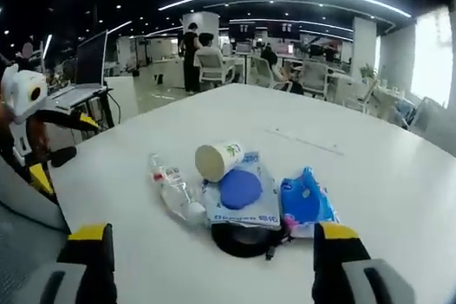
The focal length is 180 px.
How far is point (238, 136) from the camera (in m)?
0.536
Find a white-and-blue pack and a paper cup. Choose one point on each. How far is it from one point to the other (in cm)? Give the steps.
White-and-blue pack: at (244, 197), depth: about 29.2 cm
Paper cup: at (220, 160), depth: about 31.3 cm
Offset in the image plane: about 7.1 cm
Depth offset = 31.3 - 29.2 = 2.1 cm
Total distance = sqrt(offset in the image plane^2 + depth offset^2) = sqrt(7.1^2 + 2.1^2) = 7.4 cm
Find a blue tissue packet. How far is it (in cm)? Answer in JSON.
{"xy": [306, 201], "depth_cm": 27.1}
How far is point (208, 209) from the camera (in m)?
0.264
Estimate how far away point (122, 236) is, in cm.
24.6
